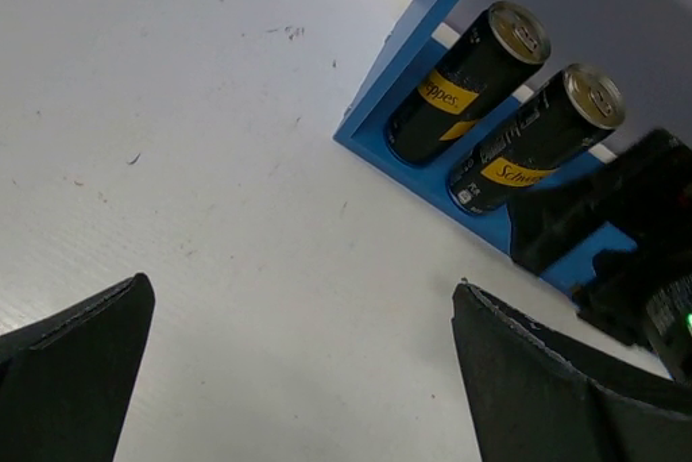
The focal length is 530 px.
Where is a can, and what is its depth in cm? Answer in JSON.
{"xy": [505, 47], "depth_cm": 35.0}
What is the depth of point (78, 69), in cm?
38.7
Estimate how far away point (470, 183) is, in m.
0.444
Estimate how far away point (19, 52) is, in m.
0.373
